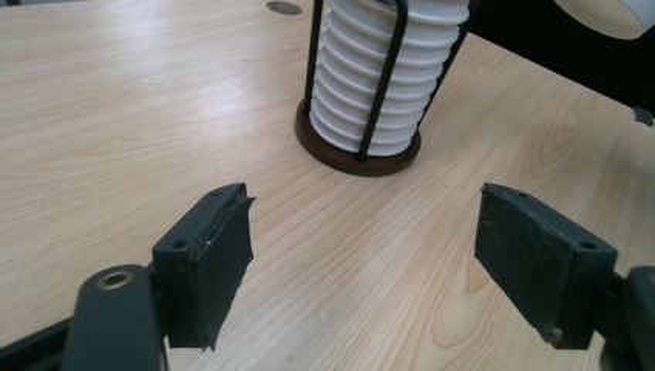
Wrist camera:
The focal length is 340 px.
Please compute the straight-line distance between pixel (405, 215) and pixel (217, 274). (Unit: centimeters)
17.7 cm

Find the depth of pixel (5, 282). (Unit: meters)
0.155 m

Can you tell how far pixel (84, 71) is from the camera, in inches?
10.9 in

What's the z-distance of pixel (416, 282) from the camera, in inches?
7.8 in

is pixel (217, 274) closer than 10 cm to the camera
Yep

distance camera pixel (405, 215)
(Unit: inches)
9.2 in

